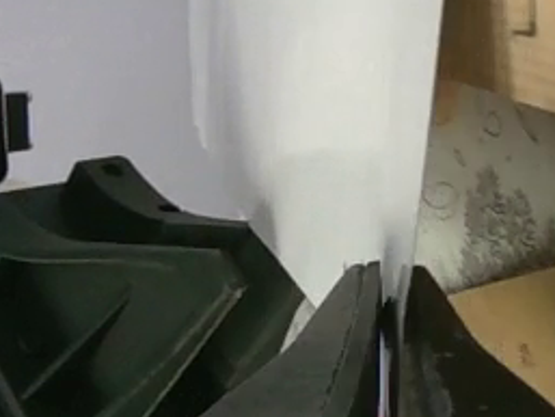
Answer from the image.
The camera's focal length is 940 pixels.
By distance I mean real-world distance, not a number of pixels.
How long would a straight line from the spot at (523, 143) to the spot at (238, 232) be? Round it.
They're about 14 cm apart.
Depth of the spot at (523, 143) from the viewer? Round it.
Roughly 15 cm.
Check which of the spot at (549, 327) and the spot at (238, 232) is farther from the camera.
The spot at (238, 232) sits farther back.
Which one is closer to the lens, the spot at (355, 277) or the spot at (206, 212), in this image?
The nearer one is the spot at (355, 277).
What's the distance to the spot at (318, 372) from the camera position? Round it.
It's about 10 cm away.
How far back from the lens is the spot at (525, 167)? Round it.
That's 16 cm.
